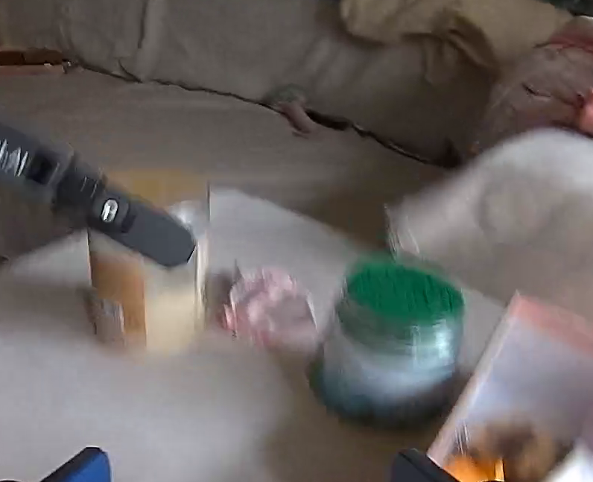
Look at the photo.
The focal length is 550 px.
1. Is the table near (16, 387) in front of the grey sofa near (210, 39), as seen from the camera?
Yes.
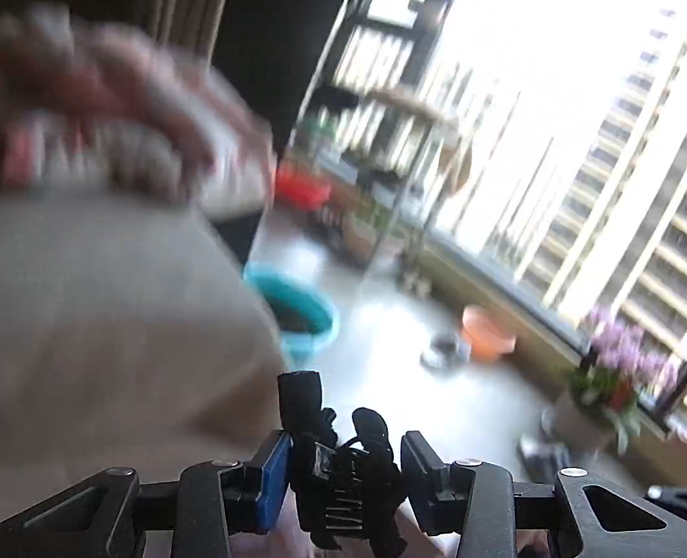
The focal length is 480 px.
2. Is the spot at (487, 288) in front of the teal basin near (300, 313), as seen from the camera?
No.
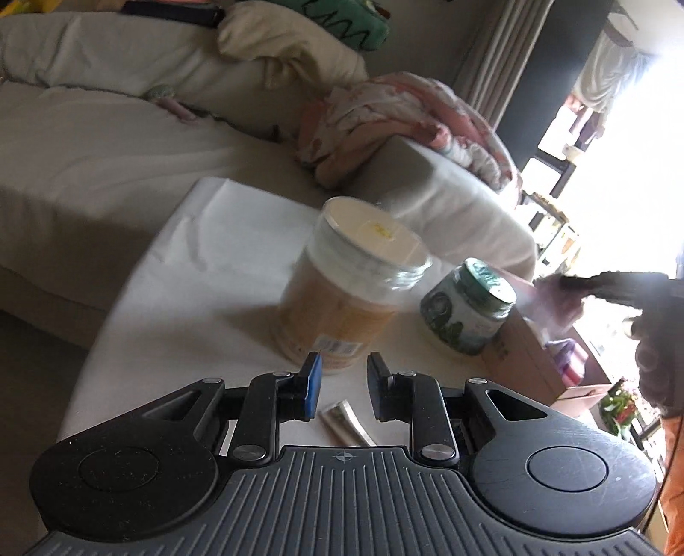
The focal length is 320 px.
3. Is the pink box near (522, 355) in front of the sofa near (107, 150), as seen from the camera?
Yes.
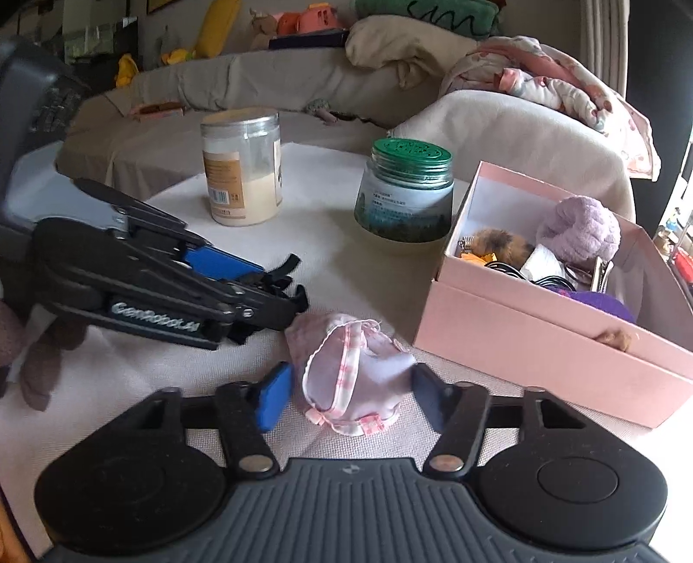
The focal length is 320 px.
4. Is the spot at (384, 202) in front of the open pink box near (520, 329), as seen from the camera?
No.
